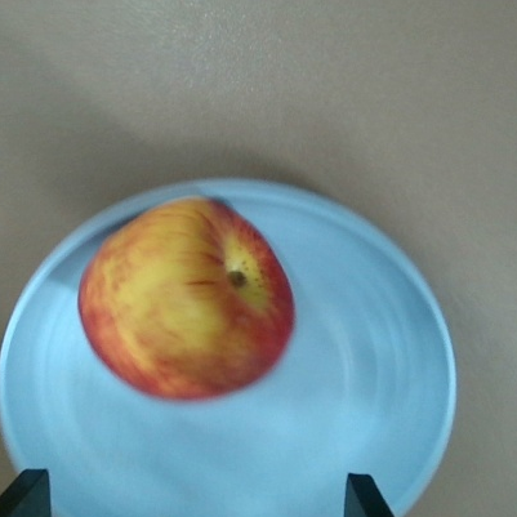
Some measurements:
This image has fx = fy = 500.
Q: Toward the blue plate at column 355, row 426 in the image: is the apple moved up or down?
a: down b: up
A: a
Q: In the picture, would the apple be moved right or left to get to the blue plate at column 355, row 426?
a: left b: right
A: b
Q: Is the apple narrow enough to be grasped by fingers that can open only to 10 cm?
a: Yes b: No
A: a
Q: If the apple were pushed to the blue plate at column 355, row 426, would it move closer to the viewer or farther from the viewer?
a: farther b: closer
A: a
